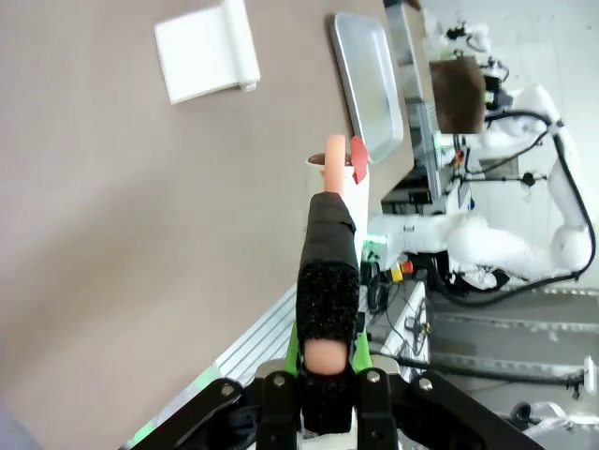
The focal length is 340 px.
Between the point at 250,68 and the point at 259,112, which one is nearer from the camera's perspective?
the point at 250,68

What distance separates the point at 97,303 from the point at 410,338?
3.869ft

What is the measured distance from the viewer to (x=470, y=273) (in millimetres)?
2336

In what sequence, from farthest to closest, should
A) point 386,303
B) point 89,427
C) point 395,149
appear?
point 386,303 → point 395,149 → point 89,427

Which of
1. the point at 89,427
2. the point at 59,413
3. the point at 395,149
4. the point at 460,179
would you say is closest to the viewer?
the point at 59,413

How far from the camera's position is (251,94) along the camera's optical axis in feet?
1.592

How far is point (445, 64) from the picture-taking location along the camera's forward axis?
0.599m

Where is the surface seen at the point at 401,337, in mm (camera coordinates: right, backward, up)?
(370, -1169, -395)

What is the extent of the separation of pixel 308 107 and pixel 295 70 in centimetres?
7.3

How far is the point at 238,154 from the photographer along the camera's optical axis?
472 mm

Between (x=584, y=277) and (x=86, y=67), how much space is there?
180.08 inches

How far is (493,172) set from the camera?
2.444 m

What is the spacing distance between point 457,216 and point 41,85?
1.060 meters

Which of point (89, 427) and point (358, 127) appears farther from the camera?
point (358, 127)

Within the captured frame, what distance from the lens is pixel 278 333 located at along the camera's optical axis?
0.774 meters

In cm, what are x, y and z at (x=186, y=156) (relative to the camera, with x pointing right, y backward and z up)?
(-14.1, -40.0, 9.2)

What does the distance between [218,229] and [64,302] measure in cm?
22.4

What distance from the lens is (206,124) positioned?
42.1cm

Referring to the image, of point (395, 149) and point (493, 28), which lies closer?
point (395, 149)

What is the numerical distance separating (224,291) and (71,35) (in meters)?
0.378

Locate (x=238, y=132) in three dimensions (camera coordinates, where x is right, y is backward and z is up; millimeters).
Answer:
(-89, -468, 139)

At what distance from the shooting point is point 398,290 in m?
1.323

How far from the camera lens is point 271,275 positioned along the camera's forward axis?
54.0 cm
